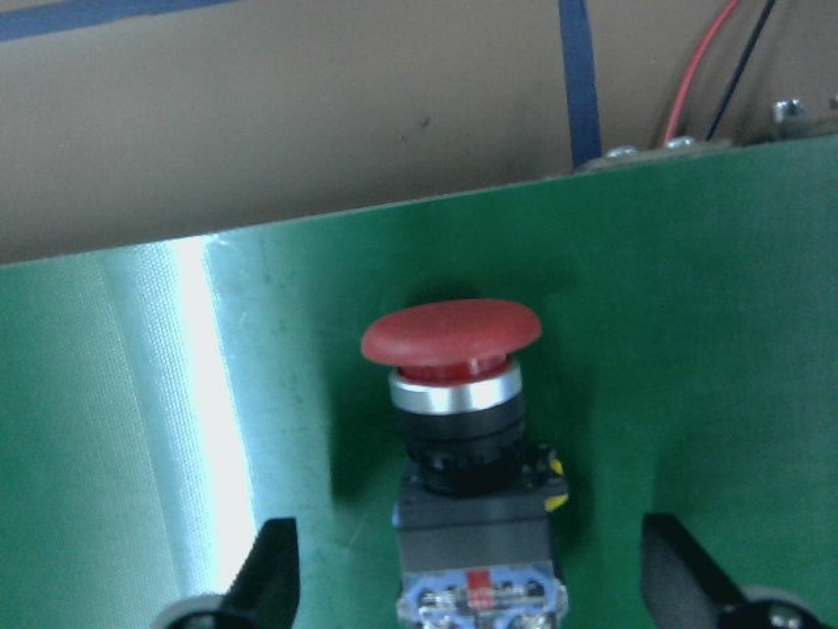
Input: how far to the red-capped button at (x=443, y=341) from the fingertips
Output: About 5.9 cm
